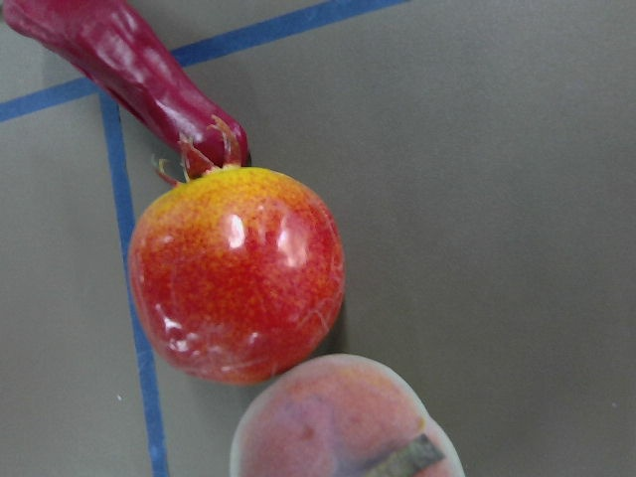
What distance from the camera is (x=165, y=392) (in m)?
0.23

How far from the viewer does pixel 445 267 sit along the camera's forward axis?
7.58 inches

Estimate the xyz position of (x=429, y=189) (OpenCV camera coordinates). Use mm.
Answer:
(47, -20, 193)

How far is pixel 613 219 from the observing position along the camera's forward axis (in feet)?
0.58

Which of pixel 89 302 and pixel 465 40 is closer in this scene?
pixel 465 40

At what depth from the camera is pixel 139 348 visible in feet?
0.76

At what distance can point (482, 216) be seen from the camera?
0.618 feet

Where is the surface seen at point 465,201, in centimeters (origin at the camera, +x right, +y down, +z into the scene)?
(6.1, -1.5, 19.0)

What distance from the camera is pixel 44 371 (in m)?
0.25

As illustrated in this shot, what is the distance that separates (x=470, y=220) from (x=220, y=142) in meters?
0.11

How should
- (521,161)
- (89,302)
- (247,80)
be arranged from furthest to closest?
1. (89,302)
2. (247,80)
3. (521,161)

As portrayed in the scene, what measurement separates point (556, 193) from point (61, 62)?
9.72 inches

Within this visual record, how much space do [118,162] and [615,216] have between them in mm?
224

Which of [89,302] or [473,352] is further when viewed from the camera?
[89,302]

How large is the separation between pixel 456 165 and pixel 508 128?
24 mm

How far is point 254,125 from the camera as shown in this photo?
0.21 metres

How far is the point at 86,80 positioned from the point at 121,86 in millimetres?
52

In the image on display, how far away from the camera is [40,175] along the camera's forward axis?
0.801 ft

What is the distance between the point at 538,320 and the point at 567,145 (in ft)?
0.23

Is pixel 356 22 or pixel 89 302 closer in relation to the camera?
pixel 356 22

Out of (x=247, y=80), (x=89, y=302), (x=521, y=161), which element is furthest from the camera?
(x=89, y=302)

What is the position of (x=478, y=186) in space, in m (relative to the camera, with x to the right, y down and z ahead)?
(0.066, -0.021, 0.188)

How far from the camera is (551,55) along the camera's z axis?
0.592 feet
